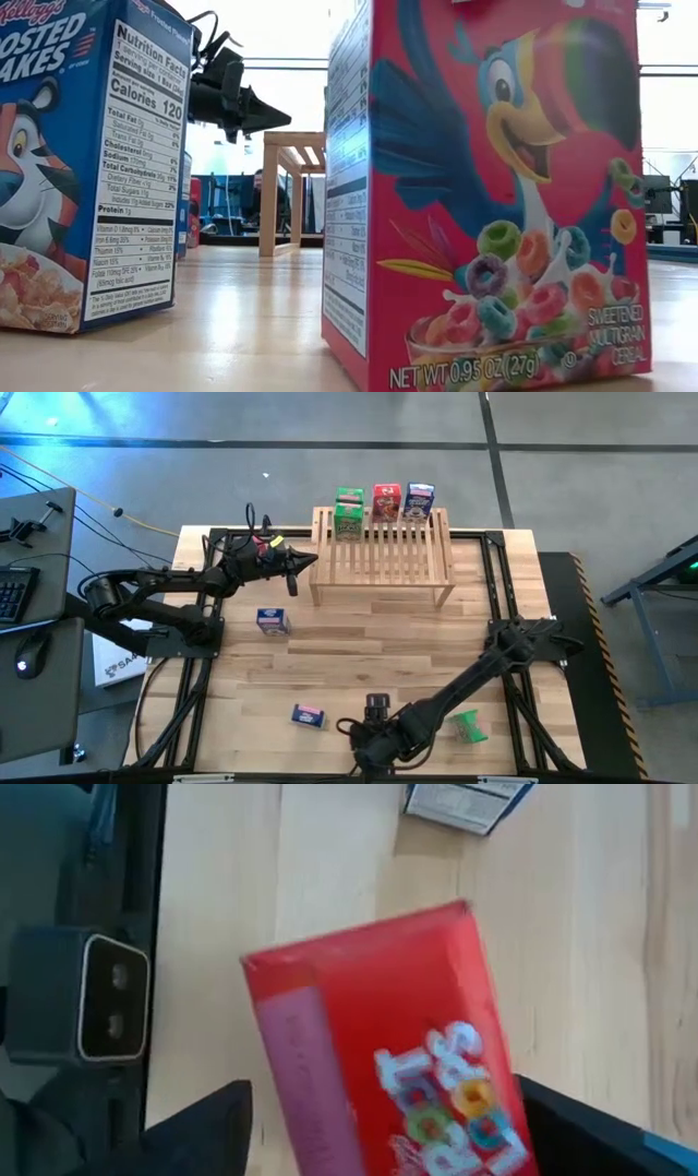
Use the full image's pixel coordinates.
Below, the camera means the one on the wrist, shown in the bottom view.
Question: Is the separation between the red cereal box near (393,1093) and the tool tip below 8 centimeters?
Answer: yes

